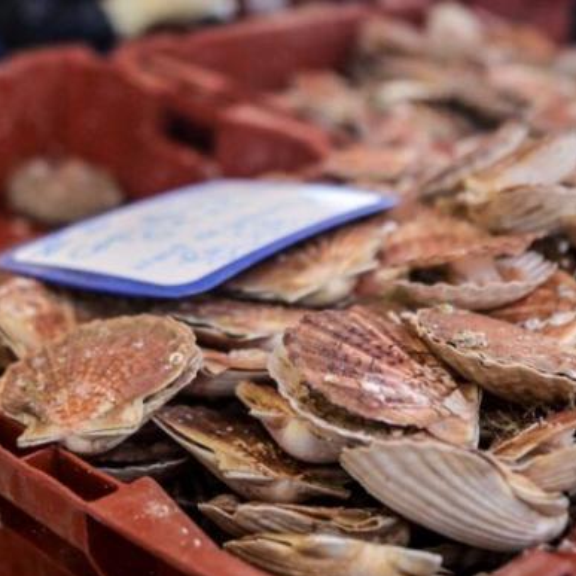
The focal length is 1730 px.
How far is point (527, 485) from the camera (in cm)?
84.3
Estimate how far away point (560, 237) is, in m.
1.10
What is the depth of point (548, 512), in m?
0.84
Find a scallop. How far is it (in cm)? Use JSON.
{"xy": [98, 381], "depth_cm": 94.3}
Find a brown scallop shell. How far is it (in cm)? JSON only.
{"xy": [514, 359], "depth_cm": 91.5}
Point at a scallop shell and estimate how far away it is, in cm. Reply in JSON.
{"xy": [346, 572], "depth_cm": 83.3}
